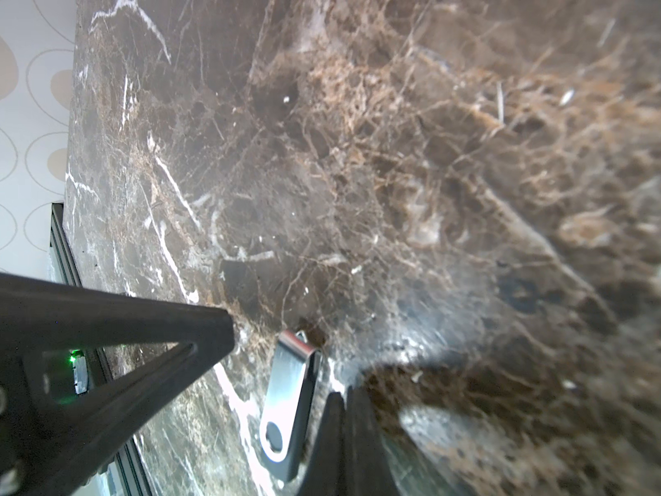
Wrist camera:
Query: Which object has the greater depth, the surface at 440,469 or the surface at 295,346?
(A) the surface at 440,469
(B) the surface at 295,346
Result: (B) the surface at 295,346
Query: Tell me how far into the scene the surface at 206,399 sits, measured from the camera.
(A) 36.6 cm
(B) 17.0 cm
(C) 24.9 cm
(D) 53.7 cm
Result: (B) 17.0 cm
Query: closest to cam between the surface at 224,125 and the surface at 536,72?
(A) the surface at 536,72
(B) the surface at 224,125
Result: (A) the surface at 536,72
